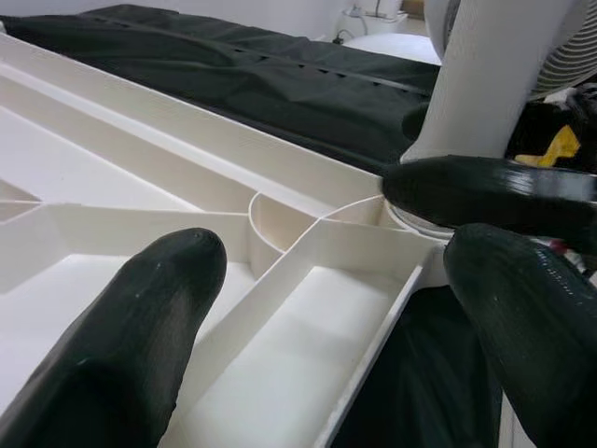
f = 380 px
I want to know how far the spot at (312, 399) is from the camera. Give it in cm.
14.3 centimeters
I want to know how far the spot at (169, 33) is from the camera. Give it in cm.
50.6 centimeters
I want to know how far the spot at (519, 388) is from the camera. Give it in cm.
7.1 centimeters
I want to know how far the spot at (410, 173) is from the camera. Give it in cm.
16.3 centimeters
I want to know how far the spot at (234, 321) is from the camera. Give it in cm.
14.9 centimeters
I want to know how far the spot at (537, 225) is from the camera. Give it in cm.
12.8 centimeters
